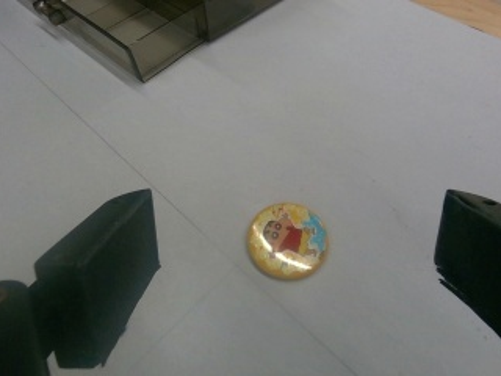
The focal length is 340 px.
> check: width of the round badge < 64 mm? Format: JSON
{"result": true}
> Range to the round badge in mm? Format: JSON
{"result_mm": 183}
